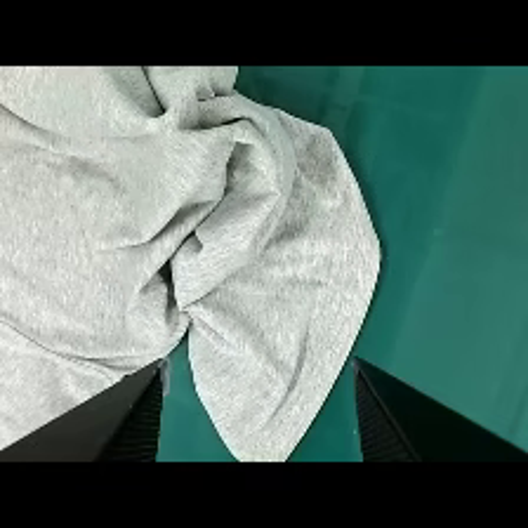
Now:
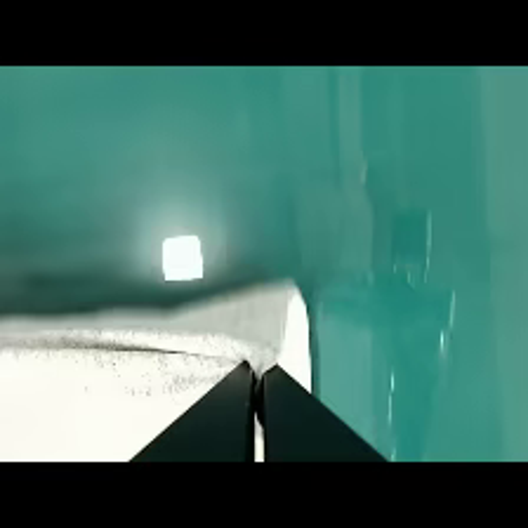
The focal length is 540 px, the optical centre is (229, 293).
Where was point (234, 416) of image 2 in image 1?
on the gripper
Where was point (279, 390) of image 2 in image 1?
on the gripper
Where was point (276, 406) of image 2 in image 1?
on the gripper
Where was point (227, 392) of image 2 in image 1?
on the gripper
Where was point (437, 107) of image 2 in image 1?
out of view
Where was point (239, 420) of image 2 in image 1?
on the gripper
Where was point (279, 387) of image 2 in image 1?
on the gripper
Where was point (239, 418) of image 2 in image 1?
on the gripper
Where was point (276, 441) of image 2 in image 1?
on the gripper
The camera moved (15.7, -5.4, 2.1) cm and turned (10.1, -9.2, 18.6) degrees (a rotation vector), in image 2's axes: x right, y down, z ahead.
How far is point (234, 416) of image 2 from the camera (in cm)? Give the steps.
In image 1: it moves with the camera, so can't triangulate
Depth by eye ≈ 12.3 cm
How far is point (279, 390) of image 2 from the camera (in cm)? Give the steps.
In image 1: it moves with the camera, so can't triangulate
Depth by eye ≈ 14.4 cm
